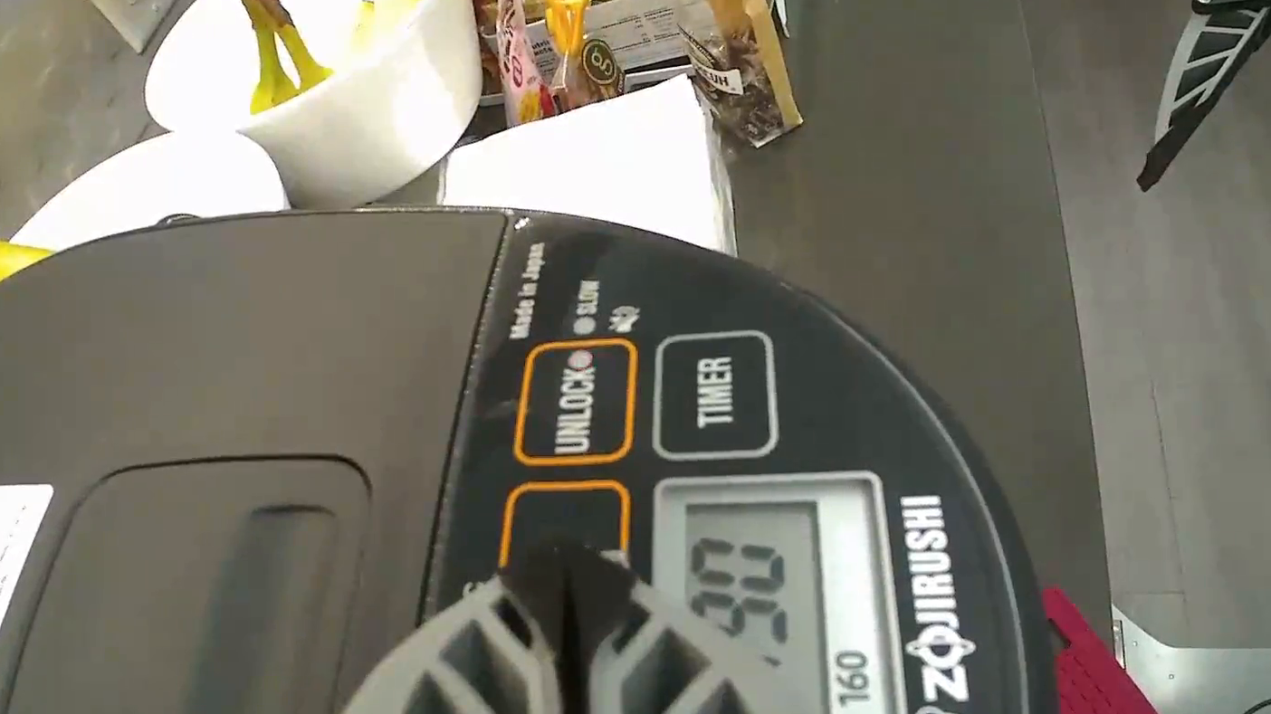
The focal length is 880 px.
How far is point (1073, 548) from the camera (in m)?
0.41
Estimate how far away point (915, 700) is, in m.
0.10
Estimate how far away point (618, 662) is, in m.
0.09
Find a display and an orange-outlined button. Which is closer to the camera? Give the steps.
Display: pixel (778, 562), depth ≈ 11.4 cm
Orange-outlined button: pixel (609, 362), depth ≈ 13.7 cm
Depths: 11.4 < 13.7
Closer to the camera: display
